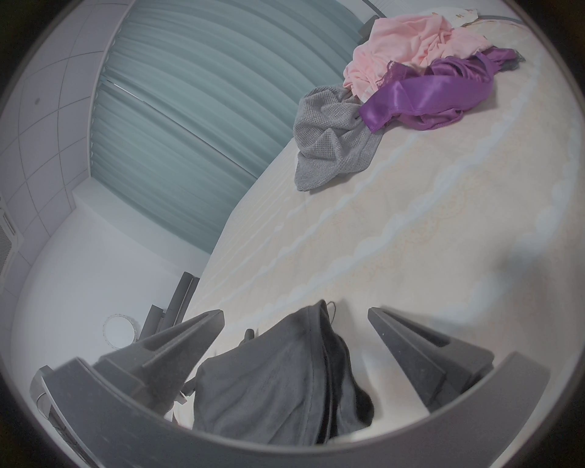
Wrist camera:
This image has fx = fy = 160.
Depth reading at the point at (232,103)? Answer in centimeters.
104.3

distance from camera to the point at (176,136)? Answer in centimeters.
119.6

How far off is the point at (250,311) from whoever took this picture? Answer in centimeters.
22.0

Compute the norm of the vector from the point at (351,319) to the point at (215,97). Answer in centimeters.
166.0

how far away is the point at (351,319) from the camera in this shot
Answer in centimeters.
10.3

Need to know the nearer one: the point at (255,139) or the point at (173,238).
point at (255,139)

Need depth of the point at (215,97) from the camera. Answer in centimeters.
99.1

